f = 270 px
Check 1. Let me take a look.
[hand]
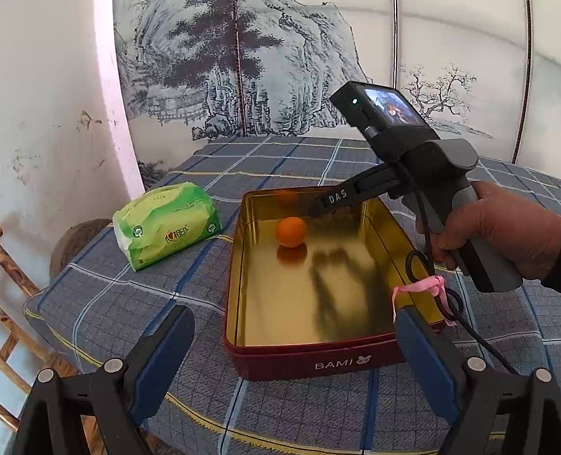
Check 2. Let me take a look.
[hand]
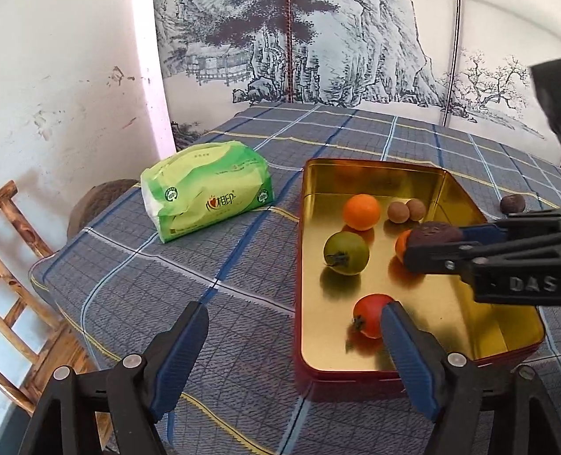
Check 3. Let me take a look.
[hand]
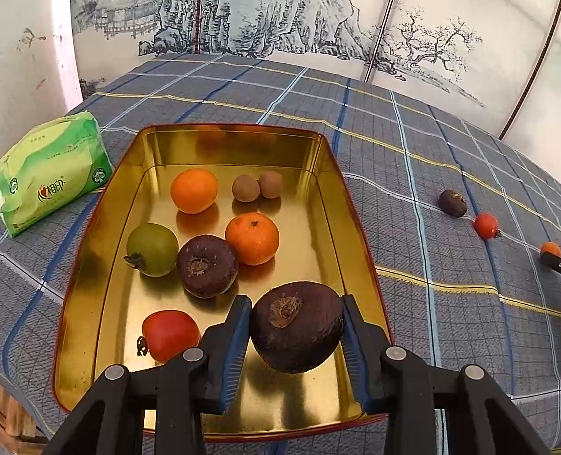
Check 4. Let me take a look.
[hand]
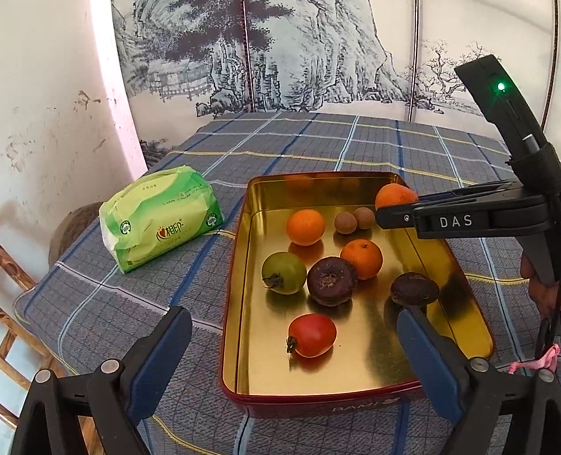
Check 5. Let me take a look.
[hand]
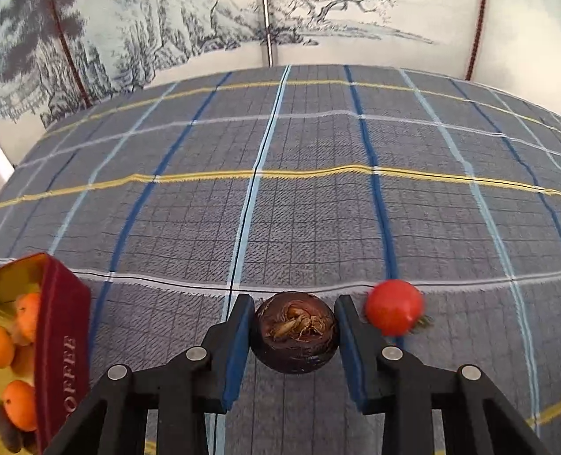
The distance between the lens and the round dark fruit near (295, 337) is 0.098 m.
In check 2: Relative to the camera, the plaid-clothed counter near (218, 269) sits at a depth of 0.235 m.
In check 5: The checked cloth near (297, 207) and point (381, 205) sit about 0.066 m from each other.
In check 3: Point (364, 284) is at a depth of 0.160 m.
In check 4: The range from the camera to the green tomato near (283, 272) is 0.215 m.
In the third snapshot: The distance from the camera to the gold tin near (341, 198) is 0.203 m.
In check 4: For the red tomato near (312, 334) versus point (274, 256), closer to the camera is the red tomato near (312, 334).
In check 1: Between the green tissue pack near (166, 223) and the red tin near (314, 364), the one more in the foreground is the red tin.
